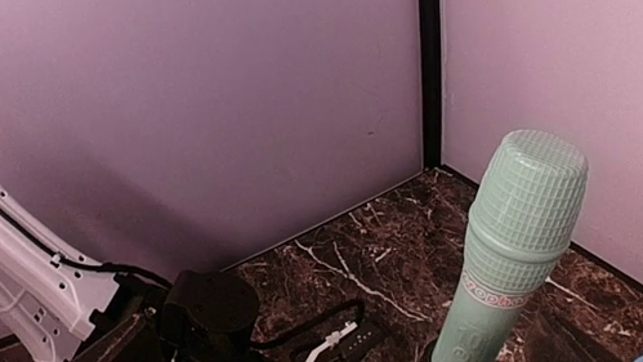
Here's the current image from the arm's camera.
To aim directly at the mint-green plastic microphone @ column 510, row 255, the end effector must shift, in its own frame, down.
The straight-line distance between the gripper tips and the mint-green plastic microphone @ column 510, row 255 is 3.7 inches.
